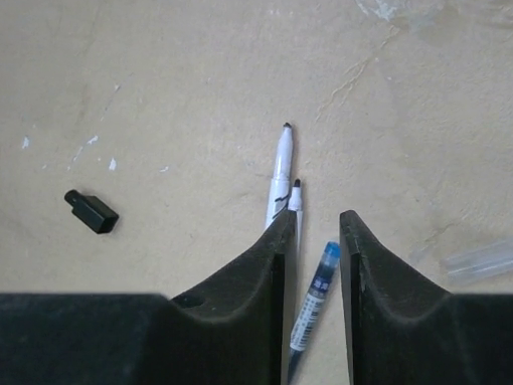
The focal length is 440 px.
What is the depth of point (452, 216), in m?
0.21
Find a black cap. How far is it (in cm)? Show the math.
Pixel: (92, 213)
Edges: (69, 192), (112, 229)
Size in the image = √((112 - 69)² + (229 - 192)²) = 57 px
Actual size ≈ 3.5 cm
Depth = focal length × actual size / size in the image = 440 × 3.5 / 57 = 27.0 cm
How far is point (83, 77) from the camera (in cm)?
27.4
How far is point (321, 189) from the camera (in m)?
0.23
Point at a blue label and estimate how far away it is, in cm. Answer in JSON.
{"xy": [314, 299], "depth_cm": 22.4}
